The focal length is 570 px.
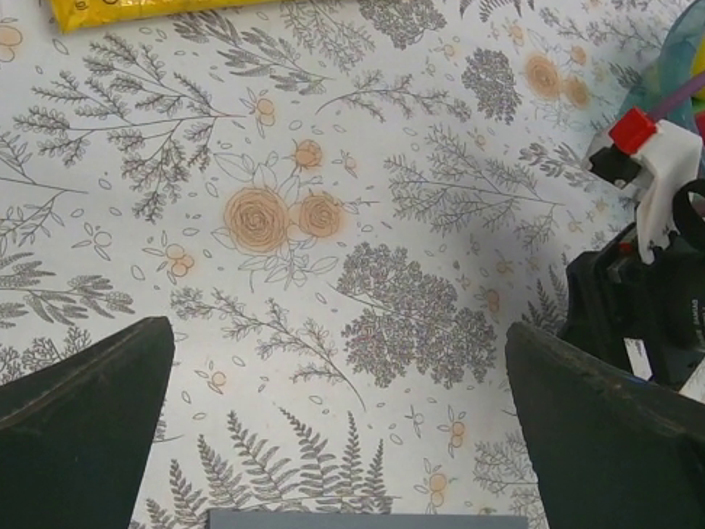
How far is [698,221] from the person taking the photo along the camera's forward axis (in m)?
0.311

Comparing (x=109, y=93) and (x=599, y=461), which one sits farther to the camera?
(x=109, y=93)

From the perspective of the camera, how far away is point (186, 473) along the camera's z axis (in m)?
0.288

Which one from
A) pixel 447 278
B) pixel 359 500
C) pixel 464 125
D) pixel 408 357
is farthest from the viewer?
pixel 464 125

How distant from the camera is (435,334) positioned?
378 millimetres

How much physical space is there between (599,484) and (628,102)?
502 mm

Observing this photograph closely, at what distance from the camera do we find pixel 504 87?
1.478ft

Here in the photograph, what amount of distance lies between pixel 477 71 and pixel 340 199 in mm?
170

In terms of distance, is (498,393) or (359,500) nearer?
(359,500)

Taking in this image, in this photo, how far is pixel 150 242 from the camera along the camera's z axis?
0.299 metres

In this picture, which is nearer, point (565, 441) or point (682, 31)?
point (565, 441)

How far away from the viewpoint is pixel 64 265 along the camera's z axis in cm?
27.8

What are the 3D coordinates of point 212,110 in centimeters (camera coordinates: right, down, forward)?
(-8.2, -9.0, 32.9)

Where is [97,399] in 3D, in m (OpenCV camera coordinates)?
(-0.047, 0.025, 0.105)

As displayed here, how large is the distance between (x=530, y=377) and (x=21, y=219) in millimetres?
251

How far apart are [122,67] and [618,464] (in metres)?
0.310

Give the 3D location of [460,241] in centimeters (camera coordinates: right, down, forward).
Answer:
(7.6, -1.6, 40.2)

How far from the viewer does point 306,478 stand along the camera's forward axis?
31.8 cm

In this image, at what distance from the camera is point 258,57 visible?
35.0cm

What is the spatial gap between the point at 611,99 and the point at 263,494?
446 millimetres

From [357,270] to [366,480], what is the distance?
126mm

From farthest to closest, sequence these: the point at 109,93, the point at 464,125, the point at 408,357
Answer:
the point at 464,125
the point at 408,357
the point at 109,93

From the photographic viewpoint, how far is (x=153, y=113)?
312 mm
